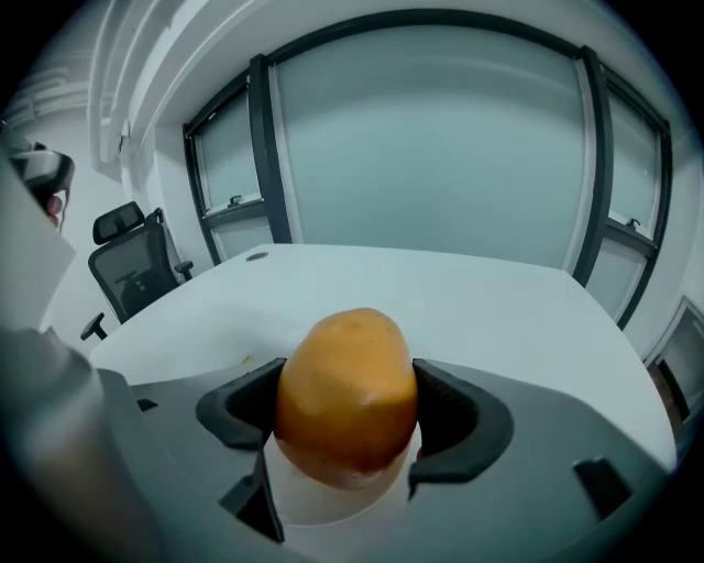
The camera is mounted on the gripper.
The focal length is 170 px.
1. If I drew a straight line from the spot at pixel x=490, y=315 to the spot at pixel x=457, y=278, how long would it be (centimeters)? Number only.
9.4
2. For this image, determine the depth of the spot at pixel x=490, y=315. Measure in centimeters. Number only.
19.0
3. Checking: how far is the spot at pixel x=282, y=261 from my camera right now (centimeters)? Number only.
39.9
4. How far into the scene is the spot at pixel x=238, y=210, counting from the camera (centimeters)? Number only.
98.3
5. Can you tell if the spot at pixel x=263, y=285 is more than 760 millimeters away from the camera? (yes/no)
No
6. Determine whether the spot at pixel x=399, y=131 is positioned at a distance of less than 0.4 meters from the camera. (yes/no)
No
